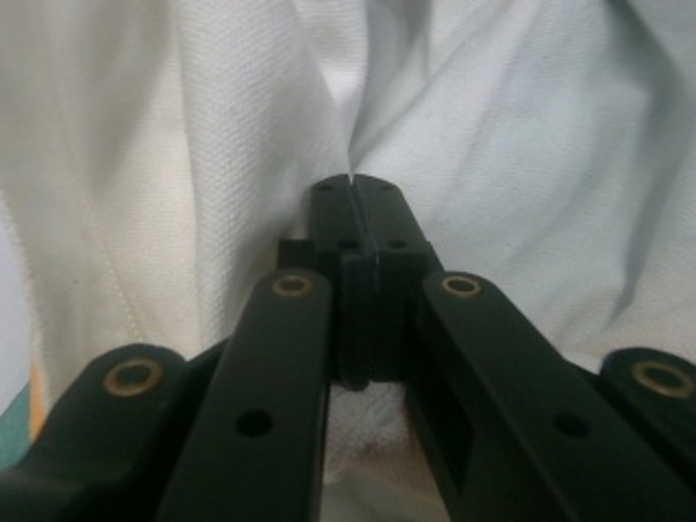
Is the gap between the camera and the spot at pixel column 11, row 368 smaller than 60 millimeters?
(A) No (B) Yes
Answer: A
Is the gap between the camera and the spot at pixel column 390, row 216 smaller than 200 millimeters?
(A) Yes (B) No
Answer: A
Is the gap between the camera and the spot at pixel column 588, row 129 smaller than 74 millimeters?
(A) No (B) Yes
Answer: A
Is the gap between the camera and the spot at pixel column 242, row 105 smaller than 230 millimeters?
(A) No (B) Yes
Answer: B
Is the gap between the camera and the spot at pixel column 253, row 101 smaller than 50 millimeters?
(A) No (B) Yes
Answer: A
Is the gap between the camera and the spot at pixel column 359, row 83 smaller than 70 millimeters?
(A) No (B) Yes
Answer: A
